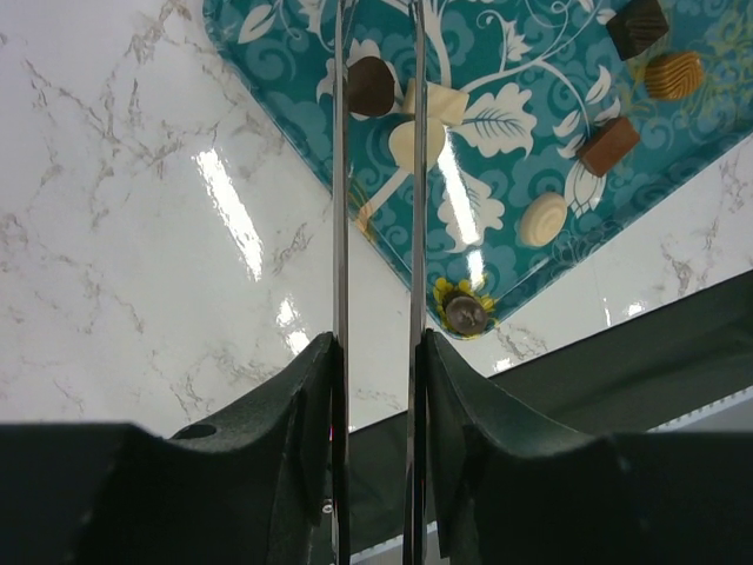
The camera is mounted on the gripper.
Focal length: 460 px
the dark round at (370, 77) or the chocolate at (613, 141) in front: The dark round.
approx. length of the chocolate at (613, 141): 3.8 cm.
the teal tray at (542, 73) distance from the dark round at (370, 77): 11.3 cm.
object width the dark round at (370, 77): 2.5 cm.
the teal tray camera distance: 28.4 cm.
